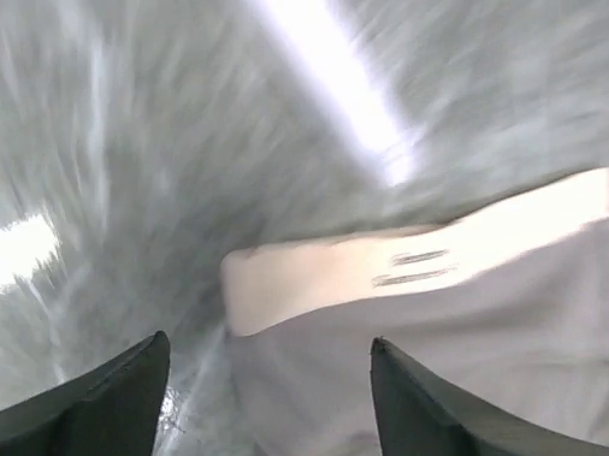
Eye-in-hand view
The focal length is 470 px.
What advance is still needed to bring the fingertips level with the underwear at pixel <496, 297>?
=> The underwear at pixel <496, 297> is 4.2 inches ahead.
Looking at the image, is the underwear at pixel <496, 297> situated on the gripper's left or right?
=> Right, as far as I can tell.
